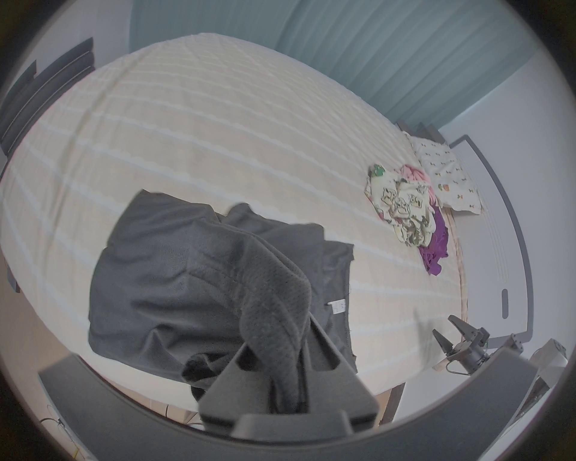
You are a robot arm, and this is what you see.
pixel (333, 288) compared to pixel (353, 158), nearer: Pixel (333, 288).
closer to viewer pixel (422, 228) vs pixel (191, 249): Pixel (191, 249).
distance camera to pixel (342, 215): 29.5 centimetres.
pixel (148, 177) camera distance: 17.1 centimetres.
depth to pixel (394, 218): 35.2 centimetres.
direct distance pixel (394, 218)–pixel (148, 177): 50.9 centimetres.
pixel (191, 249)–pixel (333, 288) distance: 20.1 centimetres.
